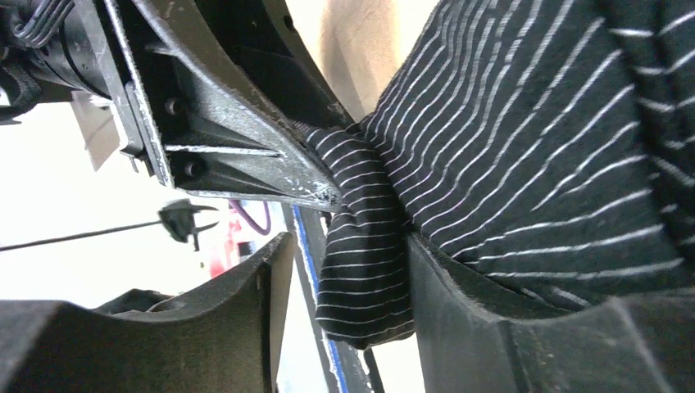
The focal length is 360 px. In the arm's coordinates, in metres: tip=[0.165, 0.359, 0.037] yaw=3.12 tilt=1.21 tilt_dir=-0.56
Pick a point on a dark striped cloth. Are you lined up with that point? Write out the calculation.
Dark striped cloth: pixel (524, 138)
Spot straight below the gripper: (350, 238)
Offset right in the picture ~ 0.061 m
Offset up in the picture ~ 0.053 m
Picture right, in the arm's axes = (cos(yaw), sin(yaw)) = (cos(3.12), sin(3.12)) = (-1.000, 0.022)
Picture up, in the arm's axes = (-sin(yaw), cos(yaw)) = (-0.022, -1.000)
Move = offset right * picture right + offset up * picture up = 0.061 * (-1.000, 0.022) + 0.053 * (-0.022, -1.000) = (-0.062, -0.052) m
Target = tip + move = (0.165, 0.359) + (-0.062, -0.052) = (0.103, 0.307) m
Distance to move = sqrt((-0.062)**2 + (-0.052)**2) = 0.081 m
Lined up (within 0.02 m)? 0.081 >= 0.02, so no
